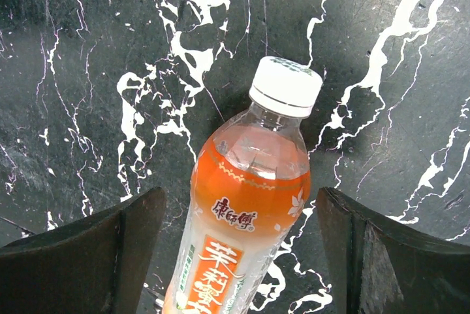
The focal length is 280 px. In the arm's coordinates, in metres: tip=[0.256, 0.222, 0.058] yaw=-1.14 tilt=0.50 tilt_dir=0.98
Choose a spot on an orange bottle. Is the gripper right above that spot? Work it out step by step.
Orange bottle: at (250, 190)
Going straight down, the gripper lands at: (239, 192)
Gap right in the image: about 0.010 m
Gap up in the image: about 0.014 m
Image right, in the arm's axes = (cos(yaw), sin(yaw)) = (cos(-1.14), sin(-1.14)) = (0.418, -0.909)
Image up, in the arm's axes = (-sin(yaw), cos(yaw)) = (0.909, 0.418)
Move = gap right * image right + gap up * image up = 0.010 * (0.418, -0.909) + 0.014 * (0.909, 0.418) = (0.017, -0.003) m
Target = tip + move = (0.256, 0.222) + (0.017, -0.003) = (0.273, 0.219) m
Distance to move = sqrt(0.017^2 + (-0.003)^2) = 0.017 m
Lined up (within 0.02 m)? 0.017 < 0.02, so yes
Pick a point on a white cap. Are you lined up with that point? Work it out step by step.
White cap: at (286, 84)
Going straight down, the gripper lands at: (239, 192)
Gap right in the image: about 0.021 m
Gap up in the image: about 0.058 m
Image right, in the arm's axes = (cos(yaw), sin(yaw)) = (cos(-1.14), sin(-1.14)) = (0.418, -0.909)
Image up, in the arm's axes = (-sin(yaw), cos(yaw)) = (0.909, 0.418)
Move = gap right * image right + gap up * image up = 0.021 * (0.418, -0.909) + 0.058 * (0.909, 0.418) = (0.062, 0.005) m
Target = tip + move = (0.256, 0.222) + (0.062, 0.005) = (0.318, 0.227) m
Distance to move = sqrt(0.062^2 + 0.005^2) = 0.062 m
Lined up (within 0.02 m)? 0.062 >= 0.02, so no
